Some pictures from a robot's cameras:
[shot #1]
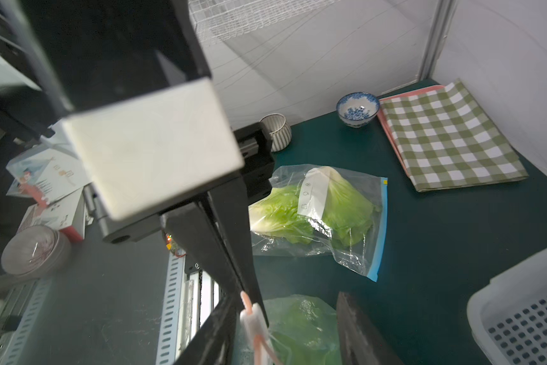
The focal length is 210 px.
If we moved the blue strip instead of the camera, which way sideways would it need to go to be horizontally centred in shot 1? left
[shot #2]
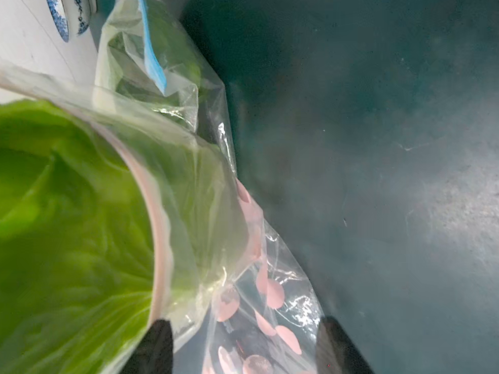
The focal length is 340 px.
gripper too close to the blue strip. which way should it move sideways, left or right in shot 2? right
